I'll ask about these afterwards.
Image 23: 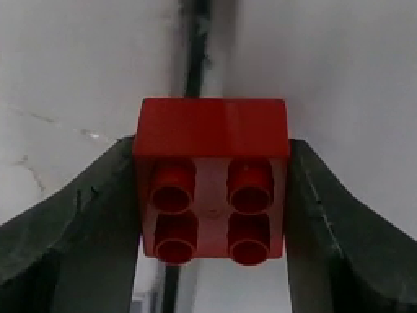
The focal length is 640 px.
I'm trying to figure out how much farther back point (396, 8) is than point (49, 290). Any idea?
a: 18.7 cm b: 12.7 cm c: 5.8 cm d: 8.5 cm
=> c: 5.8 cm
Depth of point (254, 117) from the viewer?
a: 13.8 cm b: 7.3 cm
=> a: 13.8 cm
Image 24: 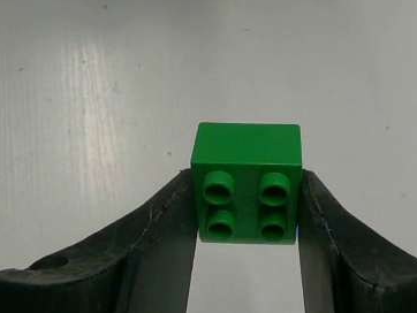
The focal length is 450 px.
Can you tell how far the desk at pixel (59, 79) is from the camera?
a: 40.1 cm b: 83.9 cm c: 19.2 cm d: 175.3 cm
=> a: 40.1 cm
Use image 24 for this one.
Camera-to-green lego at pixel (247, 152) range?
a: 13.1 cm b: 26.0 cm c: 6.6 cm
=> a: 13.1 cm
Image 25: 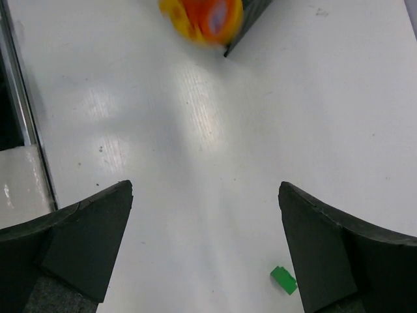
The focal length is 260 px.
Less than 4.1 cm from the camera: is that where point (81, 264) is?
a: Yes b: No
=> b: No
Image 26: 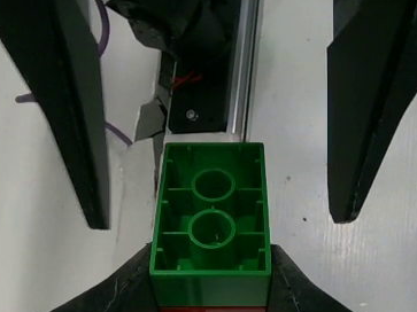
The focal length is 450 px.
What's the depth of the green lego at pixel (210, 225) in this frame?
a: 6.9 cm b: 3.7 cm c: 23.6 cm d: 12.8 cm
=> d: 12.8 cm
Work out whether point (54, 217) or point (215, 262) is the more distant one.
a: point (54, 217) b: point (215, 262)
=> a: point (54, 217)
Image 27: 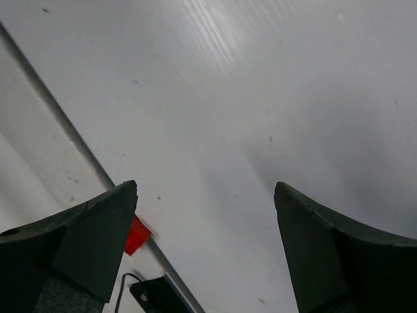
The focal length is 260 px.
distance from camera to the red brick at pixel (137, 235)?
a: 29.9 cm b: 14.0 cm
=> a: 29.9 cm
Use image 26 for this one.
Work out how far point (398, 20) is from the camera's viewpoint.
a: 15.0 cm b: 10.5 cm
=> b: 10.5 cm
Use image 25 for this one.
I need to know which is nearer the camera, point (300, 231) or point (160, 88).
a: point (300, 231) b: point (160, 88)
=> a: point (300, 231)
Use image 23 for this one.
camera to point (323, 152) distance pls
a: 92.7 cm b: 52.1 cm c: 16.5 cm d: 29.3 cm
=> c: 16.5 cm
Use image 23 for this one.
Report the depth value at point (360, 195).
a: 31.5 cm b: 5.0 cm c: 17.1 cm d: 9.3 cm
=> c: 17.1 cm
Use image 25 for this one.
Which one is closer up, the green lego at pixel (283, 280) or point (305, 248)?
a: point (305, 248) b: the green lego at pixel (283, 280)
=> a: point (305, 248)
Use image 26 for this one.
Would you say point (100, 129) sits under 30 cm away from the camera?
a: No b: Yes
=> b: Yes
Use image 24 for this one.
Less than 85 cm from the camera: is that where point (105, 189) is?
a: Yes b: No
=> a: Yes
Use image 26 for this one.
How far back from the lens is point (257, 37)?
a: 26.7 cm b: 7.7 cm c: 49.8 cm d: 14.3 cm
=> c: 49.8 cm
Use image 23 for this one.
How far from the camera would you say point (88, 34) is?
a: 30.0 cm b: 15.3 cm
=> b: 15.3 cm
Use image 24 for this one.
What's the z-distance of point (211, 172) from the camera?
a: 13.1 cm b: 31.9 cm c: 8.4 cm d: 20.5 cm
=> a: 13.1 cm
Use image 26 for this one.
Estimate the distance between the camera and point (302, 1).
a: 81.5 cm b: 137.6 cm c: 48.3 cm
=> c: 48.3 cm
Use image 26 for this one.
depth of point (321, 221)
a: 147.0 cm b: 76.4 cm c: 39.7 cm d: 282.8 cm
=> c: 39.7 cm
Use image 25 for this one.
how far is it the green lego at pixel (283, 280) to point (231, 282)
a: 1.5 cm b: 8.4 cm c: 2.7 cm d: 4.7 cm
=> b: 8.4 cm
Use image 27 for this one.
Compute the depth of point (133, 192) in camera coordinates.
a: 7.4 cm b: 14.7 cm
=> b: 14.7 cm
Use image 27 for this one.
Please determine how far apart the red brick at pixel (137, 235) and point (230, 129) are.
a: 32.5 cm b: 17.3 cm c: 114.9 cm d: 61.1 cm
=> b: 17.3 cm
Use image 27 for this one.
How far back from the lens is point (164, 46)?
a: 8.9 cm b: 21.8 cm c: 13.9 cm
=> b: 21.8 cm
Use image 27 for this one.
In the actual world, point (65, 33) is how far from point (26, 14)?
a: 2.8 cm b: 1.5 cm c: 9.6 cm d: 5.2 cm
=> d: 5.2 cm
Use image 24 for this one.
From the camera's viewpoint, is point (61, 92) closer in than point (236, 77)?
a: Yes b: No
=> a: Yes
